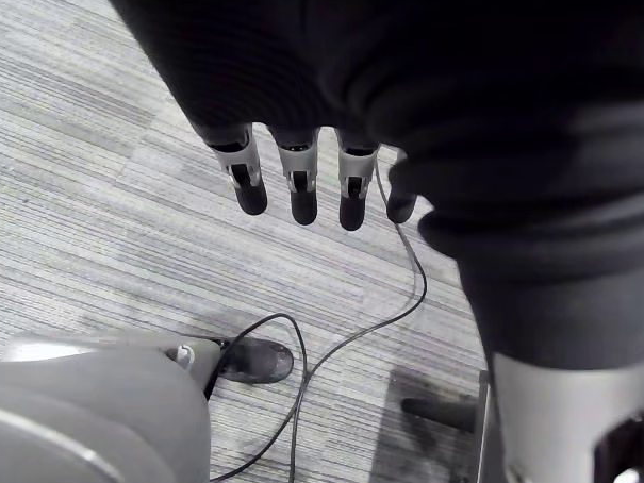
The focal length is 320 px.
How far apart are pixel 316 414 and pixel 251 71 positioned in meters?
0.529

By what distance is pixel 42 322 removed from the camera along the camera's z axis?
477 mm

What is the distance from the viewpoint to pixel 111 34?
644mm

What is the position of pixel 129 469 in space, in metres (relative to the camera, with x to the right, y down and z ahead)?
(-0.055, 0.065, 0.090)

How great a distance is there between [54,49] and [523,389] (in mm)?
848

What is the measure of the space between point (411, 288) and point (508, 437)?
0.556 m

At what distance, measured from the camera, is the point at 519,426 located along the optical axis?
0.062 m

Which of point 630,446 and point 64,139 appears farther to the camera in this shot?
point 64,139

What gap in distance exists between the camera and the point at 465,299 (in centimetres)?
61.4

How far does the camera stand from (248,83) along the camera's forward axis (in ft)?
0.247

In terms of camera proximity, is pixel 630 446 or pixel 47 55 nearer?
pixel 630 446

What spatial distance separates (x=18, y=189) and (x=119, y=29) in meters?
0.364

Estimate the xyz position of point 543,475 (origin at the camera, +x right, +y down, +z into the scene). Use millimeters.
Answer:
(45, 48, 60)

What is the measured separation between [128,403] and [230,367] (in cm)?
37.9

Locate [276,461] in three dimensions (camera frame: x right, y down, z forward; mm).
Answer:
(-68, 330, 465)

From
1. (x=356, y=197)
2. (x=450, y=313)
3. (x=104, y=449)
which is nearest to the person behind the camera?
(x=104, y=449)

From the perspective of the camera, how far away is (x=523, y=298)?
0.052 metres

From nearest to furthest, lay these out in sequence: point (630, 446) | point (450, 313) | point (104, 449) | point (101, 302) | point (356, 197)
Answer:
point (630, 446) → point (104, 449) → point (356, 197) → point (101, 302) → point (450, 313)

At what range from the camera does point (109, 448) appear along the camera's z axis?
9.1 centimetres

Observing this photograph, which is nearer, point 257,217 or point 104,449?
point 104,449

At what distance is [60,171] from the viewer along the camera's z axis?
54.7 cm

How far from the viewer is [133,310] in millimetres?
500

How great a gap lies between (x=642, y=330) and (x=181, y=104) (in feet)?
0.362
